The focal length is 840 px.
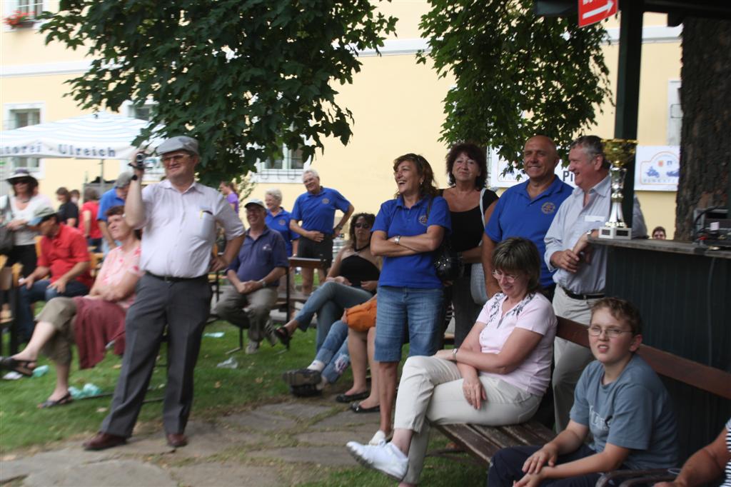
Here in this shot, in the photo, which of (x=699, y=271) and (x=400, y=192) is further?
(x=400, y=192)

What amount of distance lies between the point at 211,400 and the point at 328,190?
19.9ft

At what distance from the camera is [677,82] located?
679 inches

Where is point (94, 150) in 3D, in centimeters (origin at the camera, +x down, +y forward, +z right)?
(-136, 1223, -394)

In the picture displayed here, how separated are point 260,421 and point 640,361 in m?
3.42

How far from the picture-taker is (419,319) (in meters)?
5.31

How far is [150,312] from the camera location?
550 centimetres

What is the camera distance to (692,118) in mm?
5797

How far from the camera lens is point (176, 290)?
18.2ft

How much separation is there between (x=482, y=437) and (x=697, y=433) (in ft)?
3.18

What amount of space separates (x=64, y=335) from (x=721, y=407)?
4744 millimetres

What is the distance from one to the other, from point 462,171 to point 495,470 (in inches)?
104

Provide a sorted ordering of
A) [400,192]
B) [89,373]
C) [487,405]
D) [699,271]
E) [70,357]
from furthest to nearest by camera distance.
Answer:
[89,373] > [70,357] > [400,192] > [487,405] > [699,271]

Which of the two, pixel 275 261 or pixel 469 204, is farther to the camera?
pixel 275 261

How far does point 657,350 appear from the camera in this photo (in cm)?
371

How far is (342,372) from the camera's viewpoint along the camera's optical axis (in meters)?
7.02

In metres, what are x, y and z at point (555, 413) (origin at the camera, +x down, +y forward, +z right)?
(0.94, 4.66, 1.06)

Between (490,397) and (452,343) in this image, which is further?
(452,343)

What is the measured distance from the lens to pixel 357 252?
7.65 m

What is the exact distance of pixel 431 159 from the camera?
60.8ft

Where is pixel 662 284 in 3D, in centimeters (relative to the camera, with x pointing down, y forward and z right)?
(19, 388, 137)

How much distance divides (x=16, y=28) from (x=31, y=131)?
1098cm

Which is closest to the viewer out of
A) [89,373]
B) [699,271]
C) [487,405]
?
[699,271]
